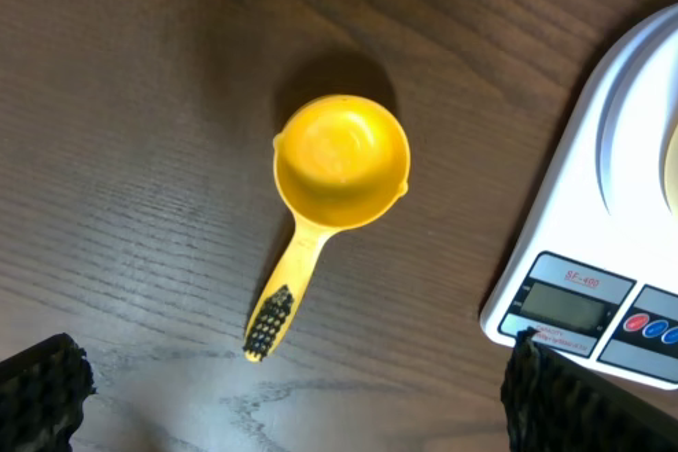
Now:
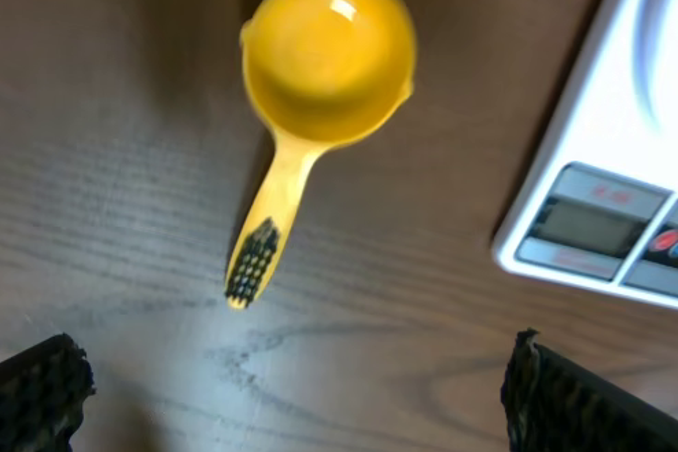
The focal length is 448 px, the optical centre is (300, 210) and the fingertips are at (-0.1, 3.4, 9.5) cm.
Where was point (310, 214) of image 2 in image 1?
[321, 283]
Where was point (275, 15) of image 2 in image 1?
[300, 127]
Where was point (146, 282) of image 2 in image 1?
[176, 333]
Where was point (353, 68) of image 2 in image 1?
[360, 168]
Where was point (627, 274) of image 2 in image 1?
[603, 352]
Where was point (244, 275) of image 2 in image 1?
[261, 332]
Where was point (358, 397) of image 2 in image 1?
out of view
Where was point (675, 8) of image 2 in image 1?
[623, 136]
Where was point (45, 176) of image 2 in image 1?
[105, 238]
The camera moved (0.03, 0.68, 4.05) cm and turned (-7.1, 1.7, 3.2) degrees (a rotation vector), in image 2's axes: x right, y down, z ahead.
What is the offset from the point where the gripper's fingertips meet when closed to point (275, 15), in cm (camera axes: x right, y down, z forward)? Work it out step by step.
Match in image 1: (300, 127)
Lens distortion: small
With the camera's turn undone = (300, 127) rotated by (7.1, -1.7, -3.2) degrees = (280, 68)
Shift in y = 68 - 15 = 53 px
Pixels from centre = 68 - 210 = -142 px
Depth = (focal length * move down - pixels from centre * move ahead) / shift = (448 * 0.68 - (-142) * 4.05) / 53 = (304.64 - (-575.1)) / 53 = 879.74 / 53 = 16.6 cm
Right of the camera = (x - centre x) * depth / focal length = (275 - 300) * 16.6 / 448 = -0.9 cm
Down from the camera = (y - centre y) * depth / focal length = (15 - 210) * 16.6 / 448 = -7.2 cm
From the fingertips = (right, down, depth) - fingertips = (-0.9, -7.2, 16.6) - (-0.1, 3.4, 9.5) = (-0.8, -10.6, 7.1) cm
Between the fingers? no
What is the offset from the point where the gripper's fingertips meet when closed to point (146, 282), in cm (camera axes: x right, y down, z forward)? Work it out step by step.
Match in image 1: (176, 333)
Lens distortion: small
With the camera's turn undone = (176, 333) rotated by (7.1, -1.7, -3.2) degrees = (171, 283)
Shift in x = 171 - 146 = 25 px
Pixels from centre = 171 - 300 = -129 px
Depth = (focal length * move right - pixels from centre * move ahead) / shift = (448 * 0.03 - (-129) * 4.05) / 25 = (13.44 - (-522.45)) / 25 = 535.89 / 25 = 21.4 cm
Right of the camera = (x - centre x) * depth / focal length = (146 - 300) * 21.4 / 448 = -7.4 cm
Down from the camera = (y - centre y) * depth / focal length = (282 - 210) * 21.4 / 448 = 3.4 cm
From the fingertips = (right, down, depth) - fingertips = (-7.4, 3.4, 21.4) - (-0.1, 3.4, 9.5) = (-7.3, 0.0, 11.9) cm
Between the fingers? no
